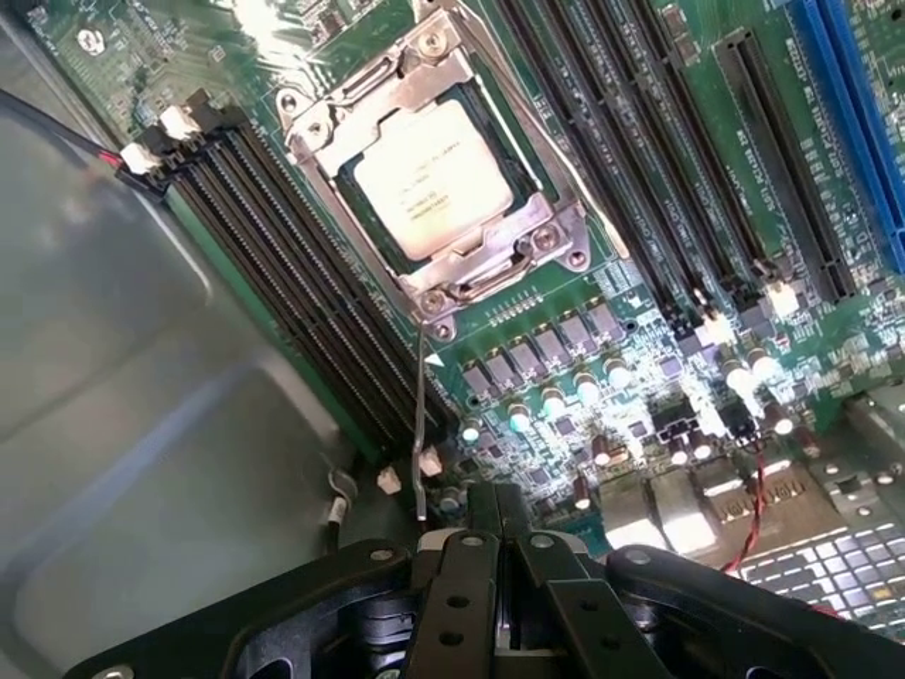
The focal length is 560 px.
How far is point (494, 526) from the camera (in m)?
0.122
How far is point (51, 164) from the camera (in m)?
0.174
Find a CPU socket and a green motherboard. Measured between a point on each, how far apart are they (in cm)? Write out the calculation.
CPU socket: pixel (429, 156), depth ≈ 18.0 cm
Green motherboard: pixel (730, 133), depth ≈ 17.2 cm
Offset in the image plane ≈ 9.4 cm
Depth offset = 18.0 − 17.2 = 0.8 cm
Distance = √(offset in the image plane² + depth offset²) = √(9.4² + 0.8²) = 9.4 cm
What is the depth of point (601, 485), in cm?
23.2
